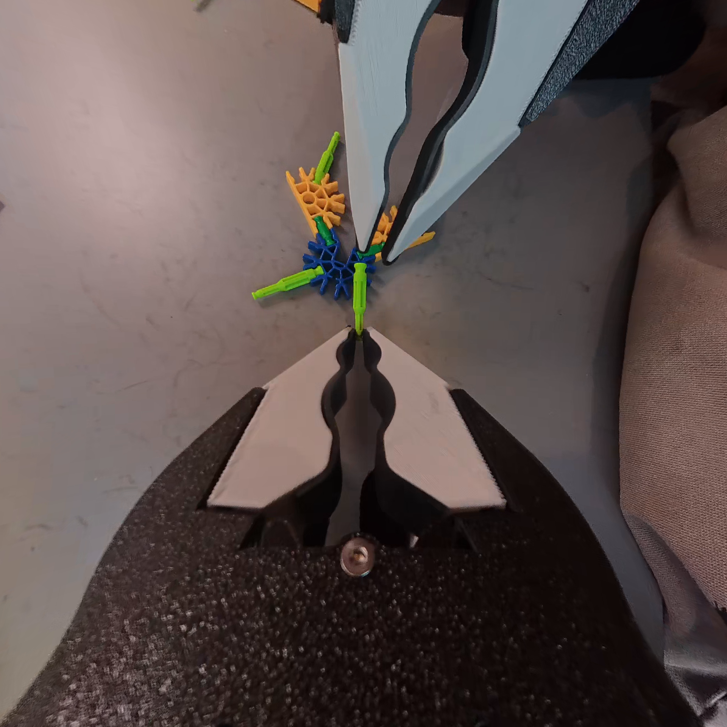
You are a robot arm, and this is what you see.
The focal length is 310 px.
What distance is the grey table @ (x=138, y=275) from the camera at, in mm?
The camera is 147 millimetres from the grey table @ (x=138, y=275).
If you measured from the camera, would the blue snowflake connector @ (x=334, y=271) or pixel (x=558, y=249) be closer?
the blue snowflake connector @ (x=334, y=271)
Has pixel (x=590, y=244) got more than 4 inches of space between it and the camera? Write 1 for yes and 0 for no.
1
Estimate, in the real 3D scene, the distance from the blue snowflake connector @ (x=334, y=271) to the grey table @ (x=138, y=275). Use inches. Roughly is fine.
Somewhere around 4 inches.
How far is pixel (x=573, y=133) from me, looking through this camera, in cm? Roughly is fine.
Roughly 20 centimetres.
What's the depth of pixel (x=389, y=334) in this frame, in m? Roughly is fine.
Its depth is about 0.16 metres.
